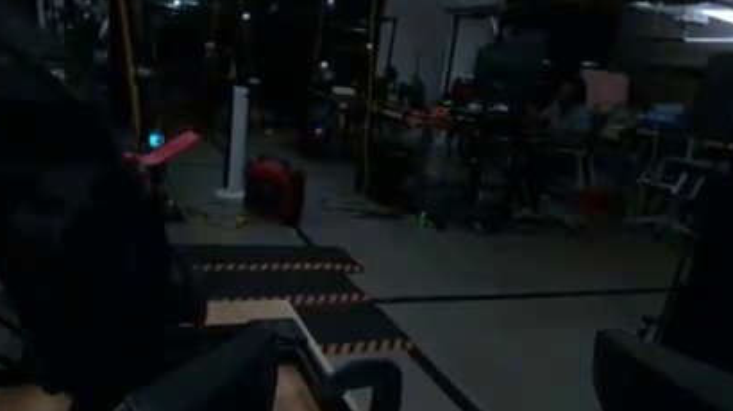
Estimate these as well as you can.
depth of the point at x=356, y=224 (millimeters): 4379
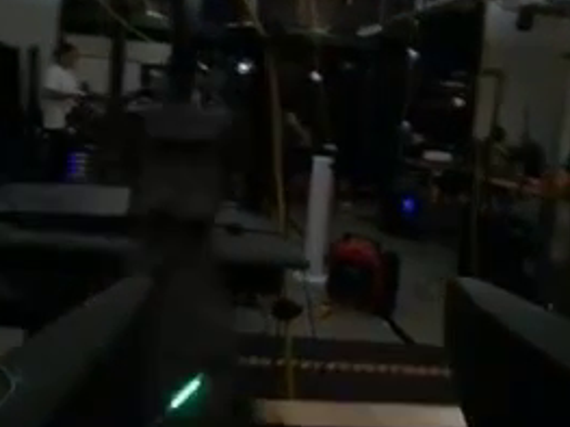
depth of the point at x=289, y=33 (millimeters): 5406
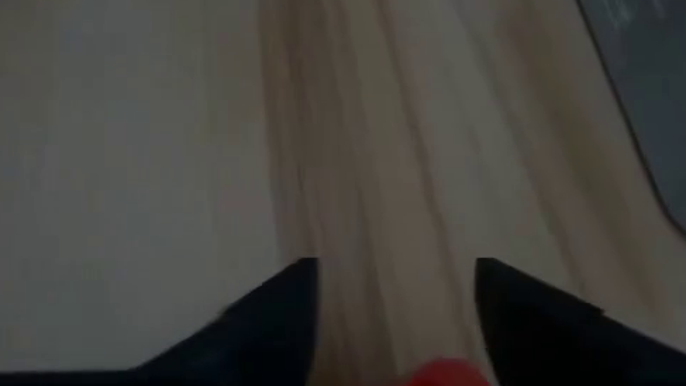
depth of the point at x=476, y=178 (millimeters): 153
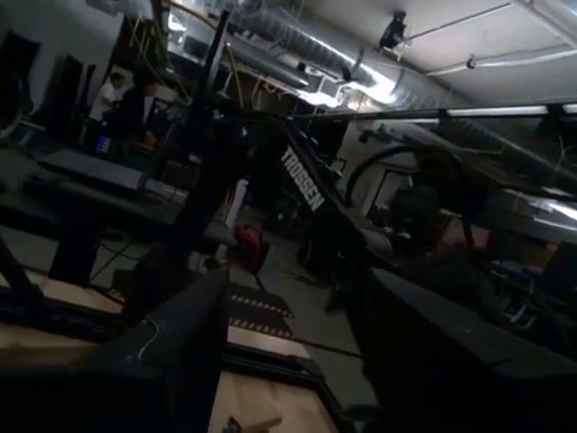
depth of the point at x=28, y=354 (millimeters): 404
